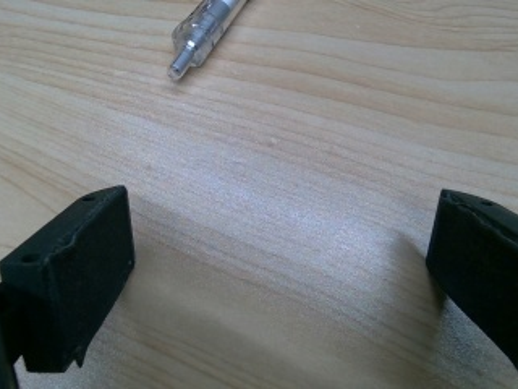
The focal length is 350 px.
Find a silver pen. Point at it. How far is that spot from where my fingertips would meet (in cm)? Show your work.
Where the fingertips would meet: pixel (278, 214), depth ≈ 11.2 cm
Silver pen: pixel (196, 34), depth ≈ 12.7 cm
Forward = object depth - fingertip depth = 12.7 - 11.2 = 1.5 cm
Right of the fingertips ≈ -2.8 cm
Down from the fingertips ≈ -6.4 cm
Straight-line distance = sqrt(forward^2 + right^2 + down^2) = sqrt(1.5^2 + (-2.8)^2 + (-6.4)^2) = 7.1 cm
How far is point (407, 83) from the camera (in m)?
0.130
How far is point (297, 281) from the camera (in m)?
0.097
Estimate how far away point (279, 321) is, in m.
0.093
